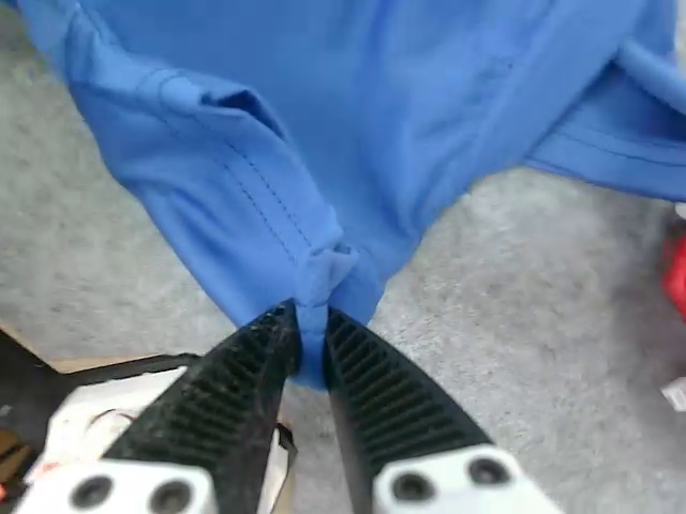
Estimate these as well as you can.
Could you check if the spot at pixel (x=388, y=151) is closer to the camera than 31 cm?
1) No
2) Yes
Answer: 2
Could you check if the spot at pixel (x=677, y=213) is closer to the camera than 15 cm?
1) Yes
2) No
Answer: 2
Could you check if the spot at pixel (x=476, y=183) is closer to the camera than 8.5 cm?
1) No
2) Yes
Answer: 1
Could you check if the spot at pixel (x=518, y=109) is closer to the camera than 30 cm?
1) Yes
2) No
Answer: 1
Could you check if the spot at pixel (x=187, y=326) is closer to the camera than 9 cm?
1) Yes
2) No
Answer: 2
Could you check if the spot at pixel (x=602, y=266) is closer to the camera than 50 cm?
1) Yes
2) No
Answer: 1
